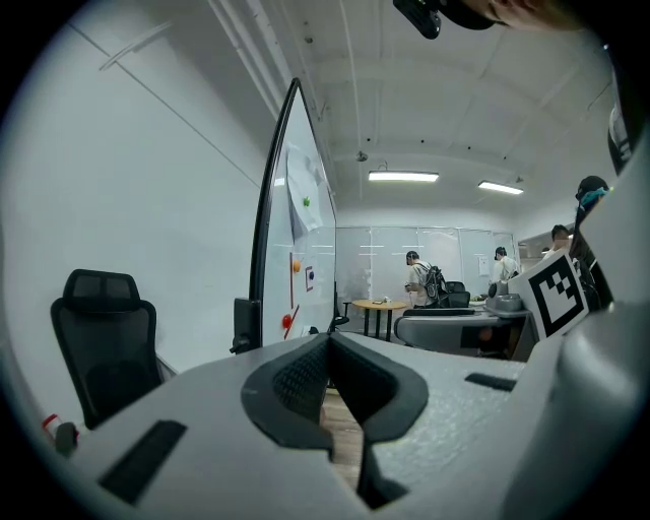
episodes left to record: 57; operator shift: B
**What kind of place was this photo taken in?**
an office or lab room

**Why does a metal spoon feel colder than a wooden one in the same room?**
Metal conducts heat away from your hand faster than wood does.

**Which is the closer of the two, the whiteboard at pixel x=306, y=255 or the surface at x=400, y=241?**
whiteboard at pixel x=306, y=255

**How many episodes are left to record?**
57 episodes

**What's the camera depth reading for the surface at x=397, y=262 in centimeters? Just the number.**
334.4

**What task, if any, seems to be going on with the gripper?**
none clear; the gripper looks empty

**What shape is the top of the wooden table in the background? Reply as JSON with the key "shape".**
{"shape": "round"}

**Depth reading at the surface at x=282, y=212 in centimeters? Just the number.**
28.6

